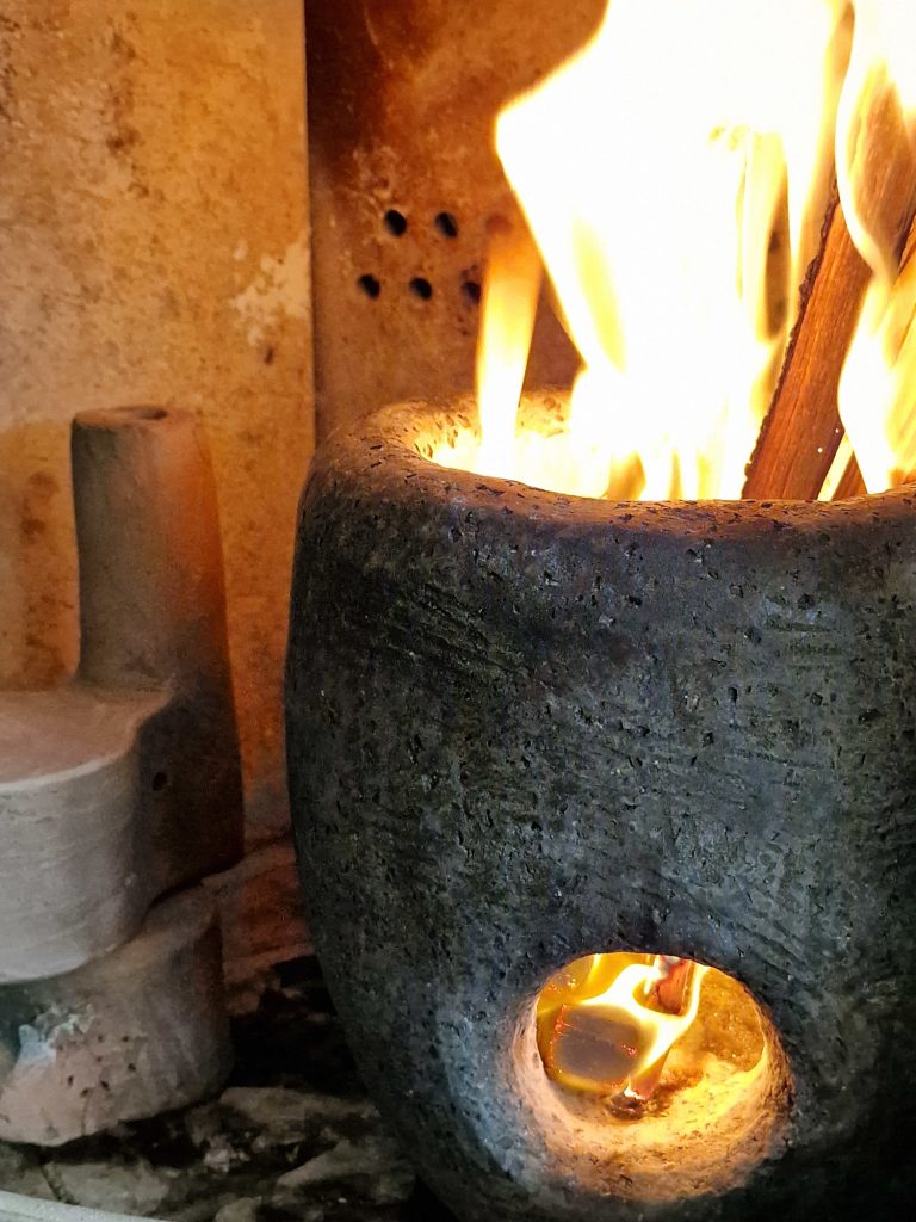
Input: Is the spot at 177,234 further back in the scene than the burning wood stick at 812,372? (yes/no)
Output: yes
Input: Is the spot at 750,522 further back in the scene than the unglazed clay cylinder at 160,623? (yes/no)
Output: no
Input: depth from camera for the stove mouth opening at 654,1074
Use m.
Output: 0.813 m
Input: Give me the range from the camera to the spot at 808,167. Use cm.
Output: 80.5 cm
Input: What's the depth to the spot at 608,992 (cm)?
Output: 84.7 cm
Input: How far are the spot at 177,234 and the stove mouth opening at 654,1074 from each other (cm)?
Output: 45.3 cm
